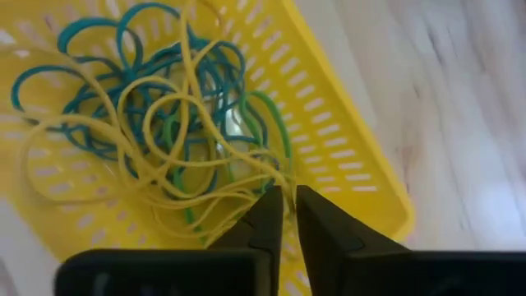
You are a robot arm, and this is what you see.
The planar move that aligns the end effector with the yellow bin at pixel (342, 165) is 3 cm right and 0 cm up.
The yellow bin at pixel (342, 165) appears at a camera distance of 13 cm.
